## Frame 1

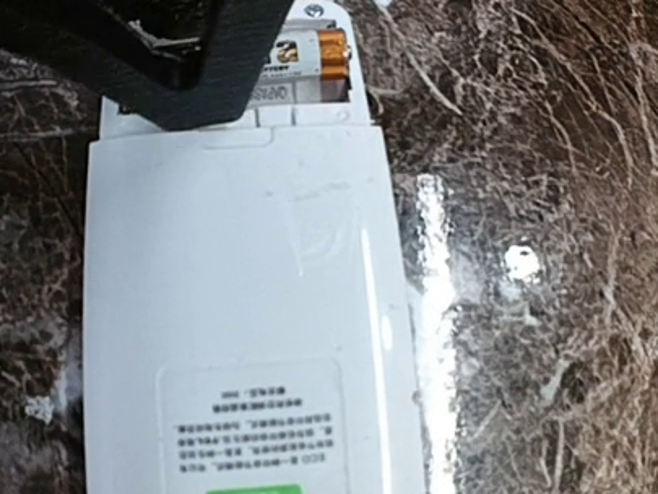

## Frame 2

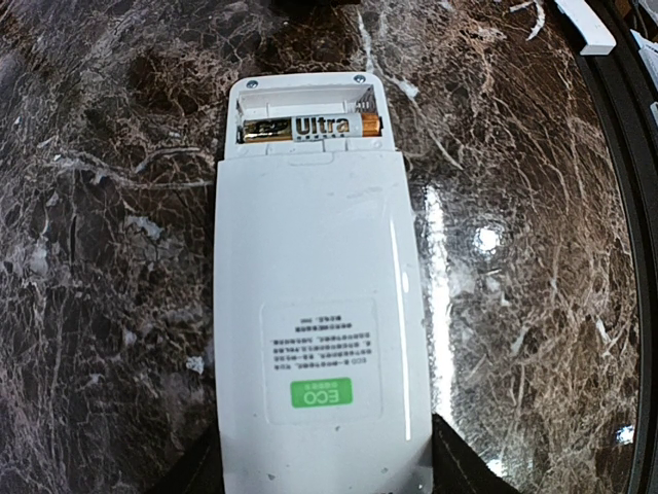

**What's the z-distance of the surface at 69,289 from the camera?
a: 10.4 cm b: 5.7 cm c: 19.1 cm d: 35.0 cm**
a: 10.4 cm

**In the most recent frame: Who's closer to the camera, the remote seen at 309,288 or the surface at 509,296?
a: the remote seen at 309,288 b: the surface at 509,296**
a: the remote seen at 309,288

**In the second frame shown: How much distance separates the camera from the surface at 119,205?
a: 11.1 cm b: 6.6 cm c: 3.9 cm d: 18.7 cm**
a: 11.1 cm

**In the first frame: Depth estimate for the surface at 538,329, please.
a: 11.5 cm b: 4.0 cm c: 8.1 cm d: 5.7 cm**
a: 11.5 cm

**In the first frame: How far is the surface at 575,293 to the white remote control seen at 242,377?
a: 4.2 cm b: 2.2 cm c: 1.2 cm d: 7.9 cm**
d: 7.9 cm

